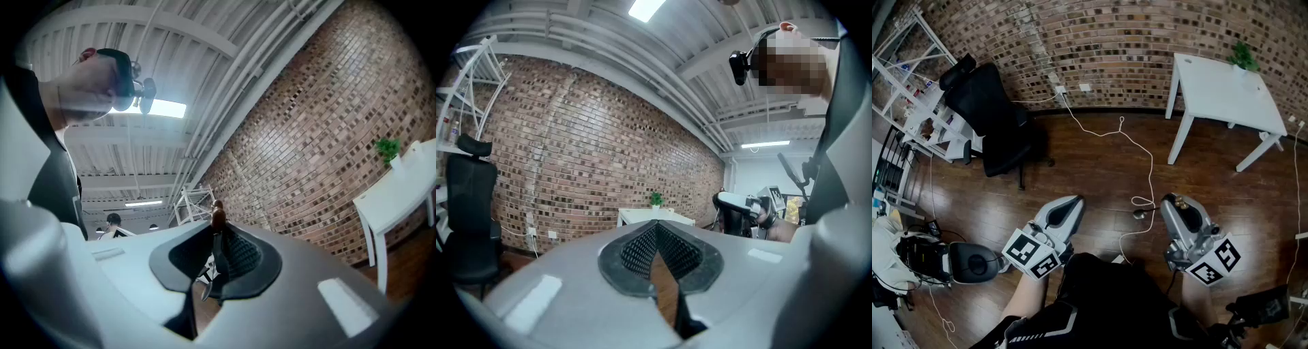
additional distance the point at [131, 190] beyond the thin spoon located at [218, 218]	3.04 meters
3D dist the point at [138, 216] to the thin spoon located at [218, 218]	5.23 meters
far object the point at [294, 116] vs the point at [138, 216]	the point at [138, 216]
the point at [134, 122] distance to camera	1.49 meters
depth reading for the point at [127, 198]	3.47 meters
